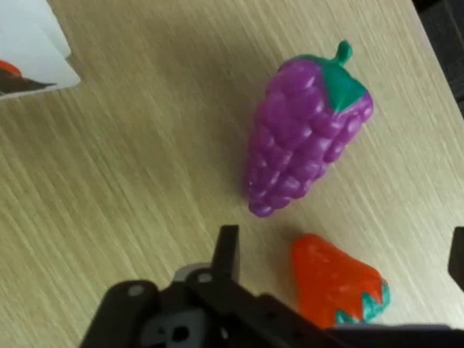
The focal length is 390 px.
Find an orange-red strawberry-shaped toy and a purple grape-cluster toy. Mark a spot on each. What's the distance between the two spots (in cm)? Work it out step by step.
Orange-red strawberry-shaped toy: pixel (330, 281), depth: about 17.4 cm
Purple grape-cluster toy: pixel (301, 138), depth: about 16.6 cm
Gap across the image: about 6.5 cm
Depth gap = 17.4 - 16.6 = 0.8 cm
Total distance = sqrt(gap across the image^2 + depth gap^2) = sqrt(6.5^2 + 0.8^2) = 6.5 cm
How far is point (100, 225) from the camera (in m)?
0.182
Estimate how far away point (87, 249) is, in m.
0.180
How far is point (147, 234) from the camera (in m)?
0.187
